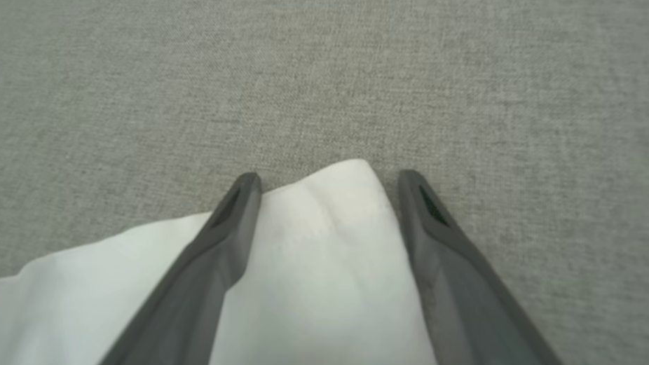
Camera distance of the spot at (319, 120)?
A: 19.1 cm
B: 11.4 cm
B
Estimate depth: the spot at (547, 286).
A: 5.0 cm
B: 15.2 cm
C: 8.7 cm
C
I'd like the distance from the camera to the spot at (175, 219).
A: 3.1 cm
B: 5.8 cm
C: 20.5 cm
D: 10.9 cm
D
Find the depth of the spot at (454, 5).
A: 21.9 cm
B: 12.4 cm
B
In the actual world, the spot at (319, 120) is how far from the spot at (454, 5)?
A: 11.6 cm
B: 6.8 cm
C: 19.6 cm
B
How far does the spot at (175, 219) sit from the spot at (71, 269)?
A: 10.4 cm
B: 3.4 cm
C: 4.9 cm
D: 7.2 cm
B
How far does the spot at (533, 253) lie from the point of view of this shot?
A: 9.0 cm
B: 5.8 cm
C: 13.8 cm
A
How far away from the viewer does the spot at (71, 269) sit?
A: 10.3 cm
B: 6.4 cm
A
